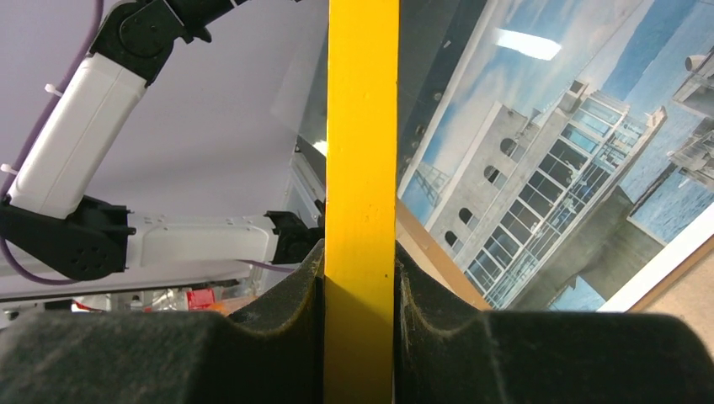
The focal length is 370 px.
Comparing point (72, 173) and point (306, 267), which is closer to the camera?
point (306, 267)

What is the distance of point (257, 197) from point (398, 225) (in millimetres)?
463

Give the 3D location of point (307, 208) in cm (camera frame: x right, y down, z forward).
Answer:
(-12.1, 0.1, 79.1)

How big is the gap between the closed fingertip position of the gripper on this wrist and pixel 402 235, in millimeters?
388

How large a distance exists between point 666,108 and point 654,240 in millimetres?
101

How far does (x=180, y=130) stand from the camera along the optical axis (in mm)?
703

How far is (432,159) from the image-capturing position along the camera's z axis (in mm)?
478

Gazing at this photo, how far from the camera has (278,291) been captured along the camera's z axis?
0.091m

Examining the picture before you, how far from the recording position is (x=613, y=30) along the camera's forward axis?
0.300m

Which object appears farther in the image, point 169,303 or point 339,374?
point 169,303

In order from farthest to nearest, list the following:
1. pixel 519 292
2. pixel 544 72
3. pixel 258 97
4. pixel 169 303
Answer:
1. pixel 169 303
2. pixel 258 97
3. pixel 519 292
4. pixel 544 72

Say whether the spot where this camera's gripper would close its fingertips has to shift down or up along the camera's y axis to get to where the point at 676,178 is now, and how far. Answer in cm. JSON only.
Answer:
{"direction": "up", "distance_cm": 3.7}

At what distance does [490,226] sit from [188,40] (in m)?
0.380

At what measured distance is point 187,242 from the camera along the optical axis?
0.485 meters

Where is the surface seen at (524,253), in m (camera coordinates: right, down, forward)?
(0.164, 0.047, 0.372)

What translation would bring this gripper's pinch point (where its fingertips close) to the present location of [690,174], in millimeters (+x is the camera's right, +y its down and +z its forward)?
(239, -39, 112)

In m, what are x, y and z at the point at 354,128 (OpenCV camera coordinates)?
(-0.003, -0.023, 0.106)

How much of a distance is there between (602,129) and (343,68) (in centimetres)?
29.4

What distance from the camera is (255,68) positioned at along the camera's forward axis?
0.693 metres

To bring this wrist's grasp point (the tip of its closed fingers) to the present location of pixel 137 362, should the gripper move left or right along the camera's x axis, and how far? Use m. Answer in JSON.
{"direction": "left", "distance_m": 0.018}

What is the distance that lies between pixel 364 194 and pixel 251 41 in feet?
2.168

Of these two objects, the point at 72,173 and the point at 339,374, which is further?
the point at 72,173

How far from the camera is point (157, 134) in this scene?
2.258 ft

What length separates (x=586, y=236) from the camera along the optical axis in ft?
1.058

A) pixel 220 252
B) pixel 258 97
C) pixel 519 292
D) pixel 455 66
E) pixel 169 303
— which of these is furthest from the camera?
pixel 169 303

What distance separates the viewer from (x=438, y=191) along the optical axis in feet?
1.545

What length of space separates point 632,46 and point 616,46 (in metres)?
0.012
